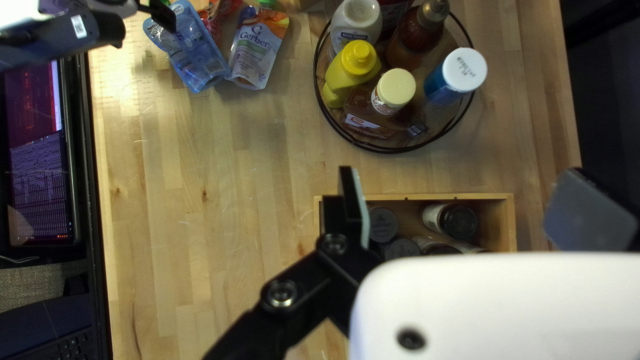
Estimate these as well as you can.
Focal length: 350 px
(1) How much distance separates the camera from the surface at column 333, row 154?
[1] 0.299 meters [2] 0.552 meters [3] 1.021 meters
Solution: 2
(2) Compute the depth of the surface at column 221, row 225 in camera coordinates.
[1] 0.820 meters [2] 1.234 meters [3] 0.545 meters
Solution: 3
(3) What's the z-distance of the surface at column 513, row 37 from the camera?
[1] 0.158 meters [2] 0.565 meters [3] 0.299 meters [4] 1.067 meters
Solution: 2
(4) What distance is there between the surface at column 629, row 145 and the surface at column 490, row 29?
[1] 0.360 meters [2] 0.612 meters
Solution: 1
